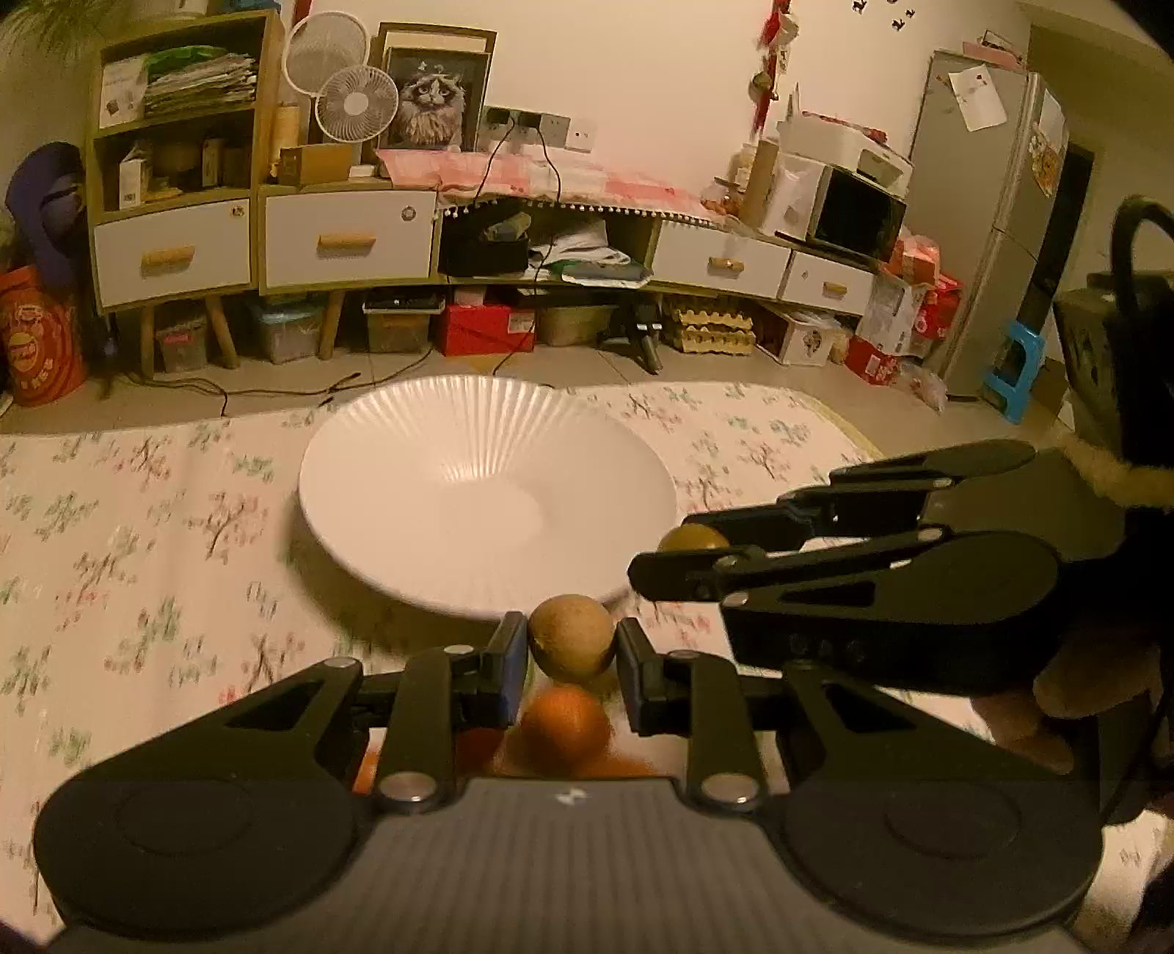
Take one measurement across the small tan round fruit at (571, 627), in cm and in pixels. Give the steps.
Physical size ≈ 2.5 cm
Edges: (568, 682), (574, 593)
Apparent size = √((574 - 568)² + (682 - 593)²) = 89 px
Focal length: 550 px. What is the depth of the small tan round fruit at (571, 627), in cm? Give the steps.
Depth = focal length × physical size / apparent size = 550 × 2.5 / 89 = 15.4 cm
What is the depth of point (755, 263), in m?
1.379
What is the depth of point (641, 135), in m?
1.292
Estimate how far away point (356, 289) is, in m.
1.080
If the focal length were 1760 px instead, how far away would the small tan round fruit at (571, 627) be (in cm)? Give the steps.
Depth = focal length × physical size / apparent size = 1760 × 2.5 / 89 = 49.4 cm
